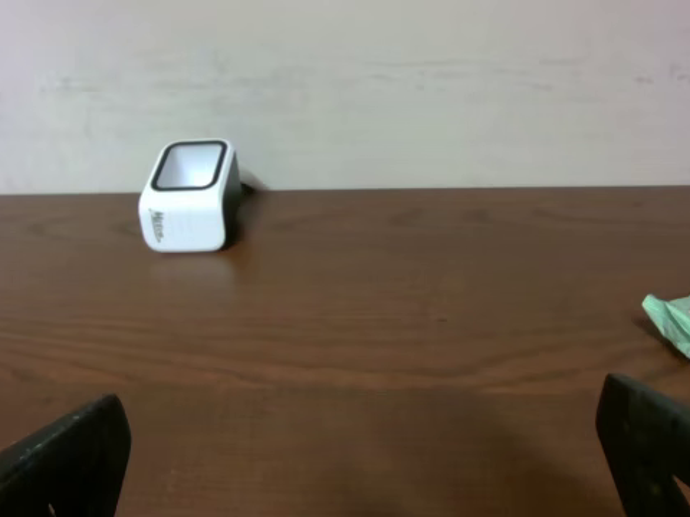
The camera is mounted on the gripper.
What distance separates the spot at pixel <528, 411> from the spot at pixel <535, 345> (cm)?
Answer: 6.9 cm
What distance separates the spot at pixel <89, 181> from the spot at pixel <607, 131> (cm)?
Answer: 64.3 cm
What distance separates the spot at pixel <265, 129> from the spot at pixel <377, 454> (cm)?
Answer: 40.4 cm
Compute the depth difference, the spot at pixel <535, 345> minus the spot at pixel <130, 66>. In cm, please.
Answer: -17.7 cm
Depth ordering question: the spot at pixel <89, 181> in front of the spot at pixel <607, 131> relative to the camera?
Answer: nope
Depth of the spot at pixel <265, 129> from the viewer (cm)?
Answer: 55.9 cm
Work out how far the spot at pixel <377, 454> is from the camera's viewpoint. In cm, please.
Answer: 28.4 cm
